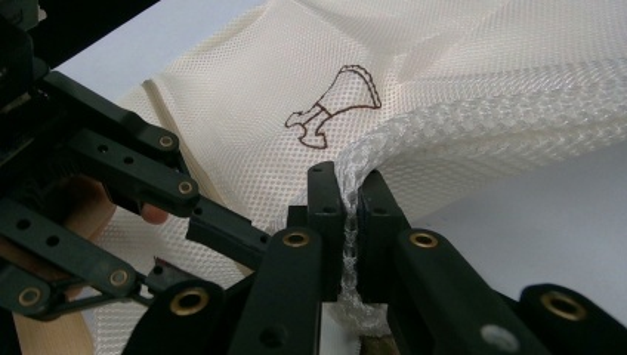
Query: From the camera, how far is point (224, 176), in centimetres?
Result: 24.3 centimetres.
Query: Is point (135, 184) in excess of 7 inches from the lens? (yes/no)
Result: No.
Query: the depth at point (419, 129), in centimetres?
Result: 11.1 centimetres.
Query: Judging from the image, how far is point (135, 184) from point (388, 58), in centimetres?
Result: 22.0 centimetres.
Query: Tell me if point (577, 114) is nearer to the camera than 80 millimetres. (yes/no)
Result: No.
